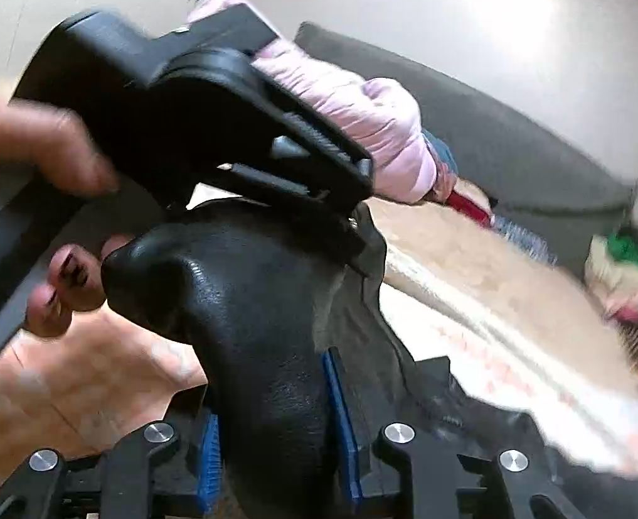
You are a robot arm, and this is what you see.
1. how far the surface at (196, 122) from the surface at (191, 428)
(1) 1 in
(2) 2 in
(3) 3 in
(3) 3 in
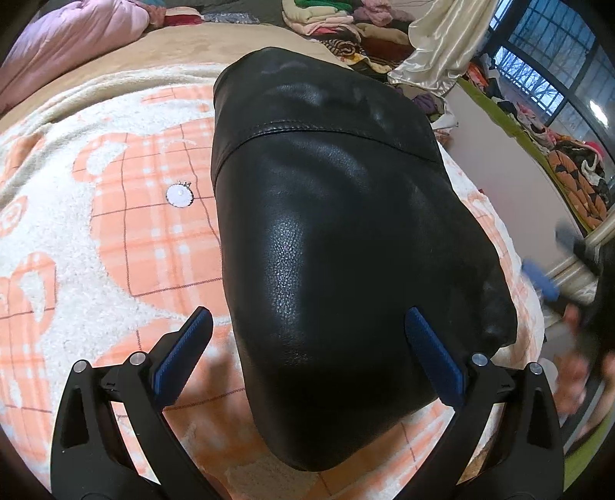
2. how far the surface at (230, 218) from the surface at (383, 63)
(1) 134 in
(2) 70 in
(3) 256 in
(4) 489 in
(2) 70 in
